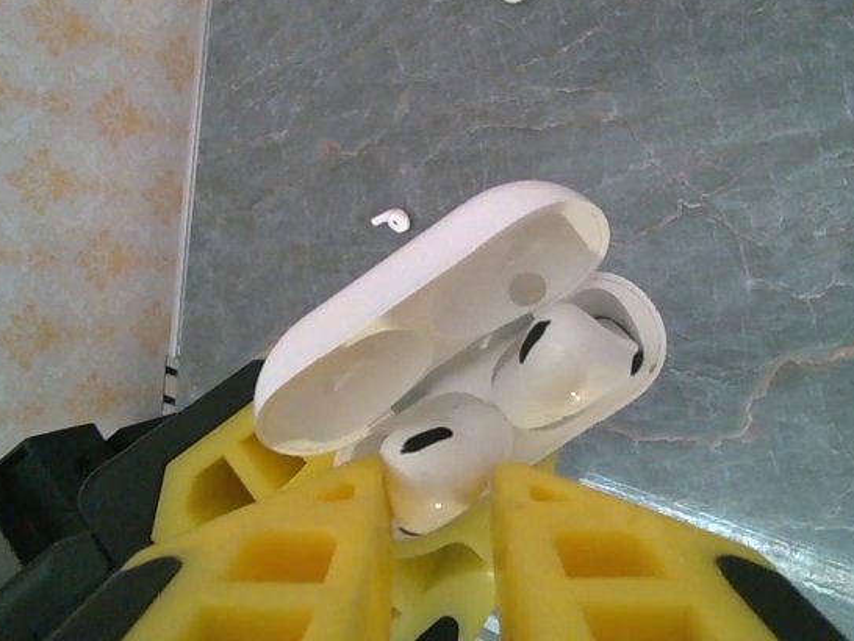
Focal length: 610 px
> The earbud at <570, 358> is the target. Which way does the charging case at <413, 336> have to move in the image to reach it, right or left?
right
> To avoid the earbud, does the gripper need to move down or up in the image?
down
